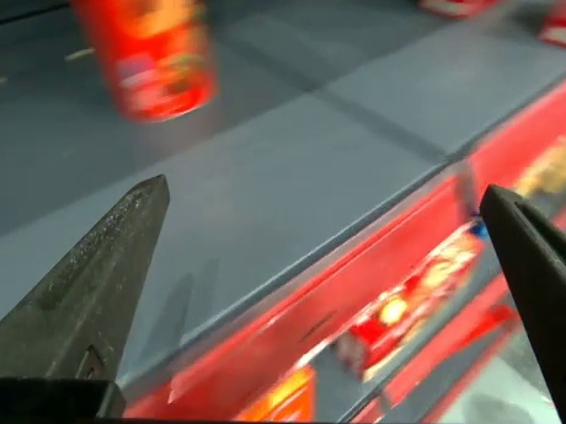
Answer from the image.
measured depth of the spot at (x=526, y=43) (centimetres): 34
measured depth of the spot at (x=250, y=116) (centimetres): 28
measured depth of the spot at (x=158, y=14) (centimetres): 25
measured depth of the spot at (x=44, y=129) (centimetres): 29
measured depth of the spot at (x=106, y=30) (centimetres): 25
